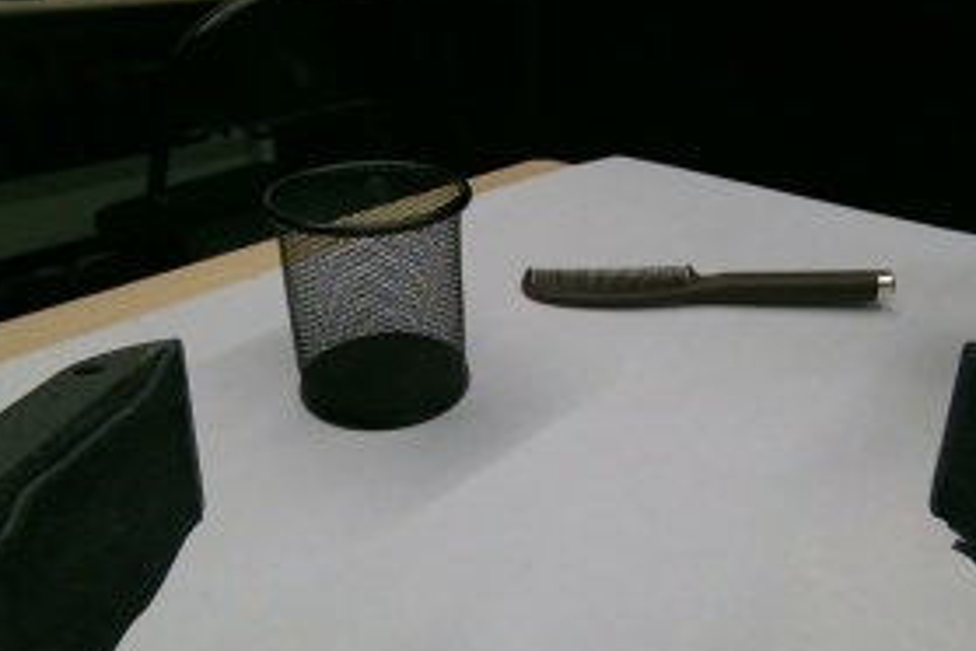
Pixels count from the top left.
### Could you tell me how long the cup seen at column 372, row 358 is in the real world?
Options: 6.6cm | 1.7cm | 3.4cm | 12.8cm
12.8cm

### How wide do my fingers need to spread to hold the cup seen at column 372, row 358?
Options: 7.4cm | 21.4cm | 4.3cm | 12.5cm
7.4cm

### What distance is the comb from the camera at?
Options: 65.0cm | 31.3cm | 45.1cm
45.1cm

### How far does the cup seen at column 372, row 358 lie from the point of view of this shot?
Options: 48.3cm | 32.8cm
32.8cm

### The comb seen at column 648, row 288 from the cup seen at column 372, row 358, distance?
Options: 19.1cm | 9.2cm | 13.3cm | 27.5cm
19.1cm

